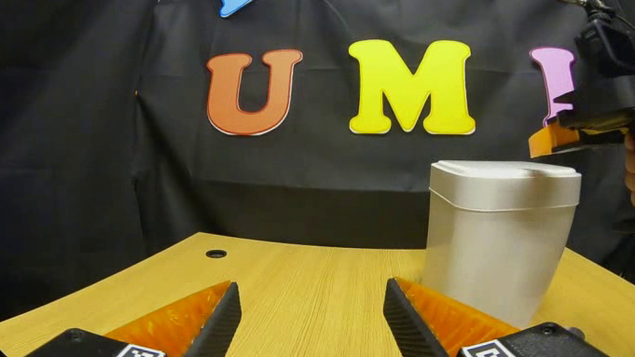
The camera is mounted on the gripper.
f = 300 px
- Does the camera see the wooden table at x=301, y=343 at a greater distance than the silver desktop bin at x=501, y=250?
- Yes
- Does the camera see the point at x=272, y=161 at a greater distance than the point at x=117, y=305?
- Yes
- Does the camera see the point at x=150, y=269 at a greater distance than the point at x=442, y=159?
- No
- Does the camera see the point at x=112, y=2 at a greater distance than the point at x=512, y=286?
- Yes
